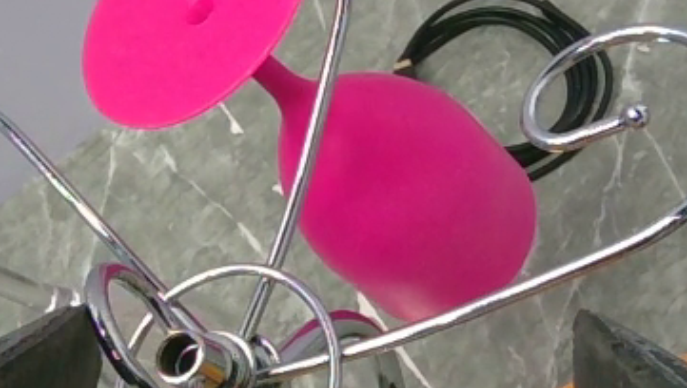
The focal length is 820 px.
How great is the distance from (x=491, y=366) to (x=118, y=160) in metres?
0.351

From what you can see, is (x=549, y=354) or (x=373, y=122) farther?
(x=549, y=354)

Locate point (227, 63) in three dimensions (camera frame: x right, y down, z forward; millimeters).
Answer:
(-29, -33, 210)

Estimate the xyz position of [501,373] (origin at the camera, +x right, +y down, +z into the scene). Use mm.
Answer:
(96, 109, 490)

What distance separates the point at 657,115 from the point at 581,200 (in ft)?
0.259

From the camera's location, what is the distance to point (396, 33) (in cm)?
64.4

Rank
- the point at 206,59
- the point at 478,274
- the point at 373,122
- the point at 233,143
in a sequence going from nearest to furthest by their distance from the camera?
the point at 206,59 → the point at 373,122 → the point at 478,274 → the point at 233,143

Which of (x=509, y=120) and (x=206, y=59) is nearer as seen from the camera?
(x=206, y=59)

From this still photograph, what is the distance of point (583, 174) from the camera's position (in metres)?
0.536

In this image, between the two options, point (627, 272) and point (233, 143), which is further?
point (233, 143)

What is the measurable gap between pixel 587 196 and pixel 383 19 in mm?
227

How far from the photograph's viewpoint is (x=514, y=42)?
23.76 inches

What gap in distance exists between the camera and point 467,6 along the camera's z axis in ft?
2.052

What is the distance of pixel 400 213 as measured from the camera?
28.1 cm

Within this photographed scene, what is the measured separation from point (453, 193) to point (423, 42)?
34.4 cm

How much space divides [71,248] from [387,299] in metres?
0.403

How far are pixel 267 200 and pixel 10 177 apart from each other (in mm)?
234

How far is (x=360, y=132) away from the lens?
277mm

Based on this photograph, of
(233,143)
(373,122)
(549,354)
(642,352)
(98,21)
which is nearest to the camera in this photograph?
(642,352)

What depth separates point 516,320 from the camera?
50.3cm

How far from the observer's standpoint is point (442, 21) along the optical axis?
0.615 m

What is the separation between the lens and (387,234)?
28.3 centimetres

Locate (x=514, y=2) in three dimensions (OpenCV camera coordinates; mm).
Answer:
(129, -143, 616)
